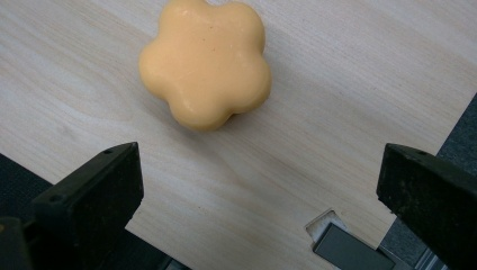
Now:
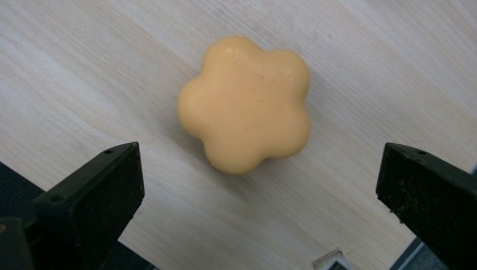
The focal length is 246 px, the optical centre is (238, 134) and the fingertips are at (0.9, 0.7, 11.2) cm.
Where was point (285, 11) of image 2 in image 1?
out of view
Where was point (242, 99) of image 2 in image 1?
[194, 51]
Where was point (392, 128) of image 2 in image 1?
[368, 75]
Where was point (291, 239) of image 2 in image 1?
[279, 202]
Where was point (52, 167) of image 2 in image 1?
[43, 152]
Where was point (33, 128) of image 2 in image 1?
[24, 118]
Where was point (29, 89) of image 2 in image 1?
[18, 82]
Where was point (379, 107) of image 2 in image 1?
[352, 56]
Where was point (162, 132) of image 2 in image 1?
[139, 107]
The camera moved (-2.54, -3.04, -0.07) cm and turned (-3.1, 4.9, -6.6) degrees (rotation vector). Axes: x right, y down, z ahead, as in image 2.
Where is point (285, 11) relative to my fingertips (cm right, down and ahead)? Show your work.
Same point in image 1: out of view, so can't triangulate
Estimated depth ~ 13.9 cm
Right of the camera = (x - centre x) * depth / focal length = (285 - 238) * 13.9 / 246 = 2.7 cm
Down from the camera = (y - centre y) * depth / focal length = (11 - 134) * 13.9 / 246 = -7.0 cm
From the fingertips = (right, down, depth) - fingertips = (2.7, -7.0, 13.9) - (0.9, 0.7, 11.2) = (1.8, -7.7, 2.7) cm
Between the fingers? no
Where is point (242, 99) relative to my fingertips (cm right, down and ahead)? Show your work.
Same point in image 1: (194, 51)
Lens distortion: small
Corrected for the turn = (194, 51) rotated by (3.1, -4.9, 6.6) degrees = (182, 28)
Parallax in y = 28 - 99 = -71 px
Pixels from centre = 28 - 134 = -106 px
Depth = (focal length * move down - pixels from centre * move ahead) / parallax = (246 * (-3.04) - (-106) * (-0.07)) / (-71) = (-747.84 - 7.42) / (-71) = -755.26 / (-71) = 10.6 cm
Right of the camera = (x - centre x) * depth / focal length = (242 - 238) * 10.6 / 246 = 0.2 cm
Down from the camera = (y - centre y) * depth / focal length = (99 - 134) * 10.6 / 246 = -1.5 cm
From the fingertips = (right, down, depth) - fingertips = (0.2, -1.5, 10.6) - (0.9, 0.7, 11.2) = (-0.7, -2.2, -0.6) cm
Between the fingers? no
